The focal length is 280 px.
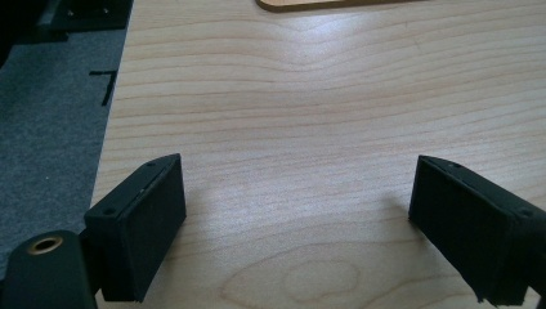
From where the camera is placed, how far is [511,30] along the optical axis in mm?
148

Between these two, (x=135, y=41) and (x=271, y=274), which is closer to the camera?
(x=271, y=274)

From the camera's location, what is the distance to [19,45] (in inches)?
42.82

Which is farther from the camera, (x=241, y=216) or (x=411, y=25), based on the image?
(x=411, y=25)

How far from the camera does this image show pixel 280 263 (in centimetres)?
9.3

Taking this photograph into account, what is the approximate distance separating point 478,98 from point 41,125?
116.2 centimetres

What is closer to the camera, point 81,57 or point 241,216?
point 241,216

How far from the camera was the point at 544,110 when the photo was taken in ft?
0.40

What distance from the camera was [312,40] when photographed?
5.65 inches

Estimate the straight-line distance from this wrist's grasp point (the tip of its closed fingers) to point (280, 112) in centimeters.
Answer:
2.8

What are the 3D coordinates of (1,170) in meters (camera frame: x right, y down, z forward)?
(-0.813, 0.047, 0.833)

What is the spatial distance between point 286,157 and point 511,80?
0.377ft

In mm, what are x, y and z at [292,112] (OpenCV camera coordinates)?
(9, -18, 122)

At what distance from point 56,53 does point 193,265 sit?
4.397 feet

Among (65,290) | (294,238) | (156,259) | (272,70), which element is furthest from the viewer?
(272,70)

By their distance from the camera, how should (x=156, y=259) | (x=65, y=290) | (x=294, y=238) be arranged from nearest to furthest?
1. (x=65, y=290)
2. (x=156, y=259)
3. (x=294, y=238)

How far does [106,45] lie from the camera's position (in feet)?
3.59

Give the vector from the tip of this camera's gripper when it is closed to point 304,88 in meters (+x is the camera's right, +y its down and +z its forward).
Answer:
(0.005, -0.038, 0.015)

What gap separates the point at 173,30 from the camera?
0.15 meters

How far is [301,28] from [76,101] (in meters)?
1.08

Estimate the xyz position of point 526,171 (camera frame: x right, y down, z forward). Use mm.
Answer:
(99, 7, 108)

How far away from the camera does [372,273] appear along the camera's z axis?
9.2 cm

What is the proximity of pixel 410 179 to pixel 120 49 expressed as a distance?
124.7cm

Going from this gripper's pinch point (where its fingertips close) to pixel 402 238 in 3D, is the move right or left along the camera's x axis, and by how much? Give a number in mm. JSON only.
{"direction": "right", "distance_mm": 35}

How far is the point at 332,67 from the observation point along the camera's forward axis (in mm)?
135

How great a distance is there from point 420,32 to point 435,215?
0.365 feet

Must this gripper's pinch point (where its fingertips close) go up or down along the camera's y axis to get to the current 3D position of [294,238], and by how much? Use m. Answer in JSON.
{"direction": "down", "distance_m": 0.022}
